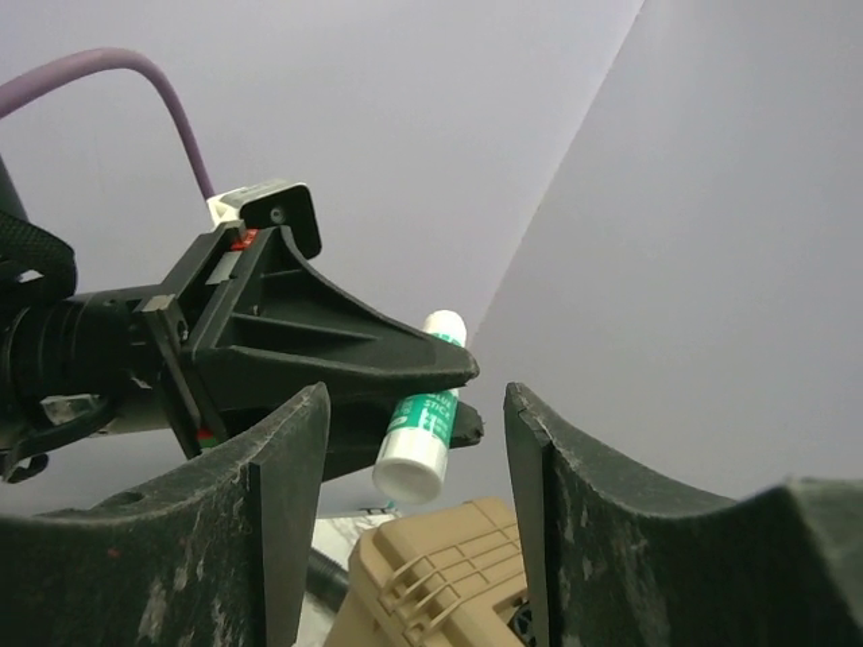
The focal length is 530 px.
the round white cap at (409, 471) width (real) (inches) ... 0.7
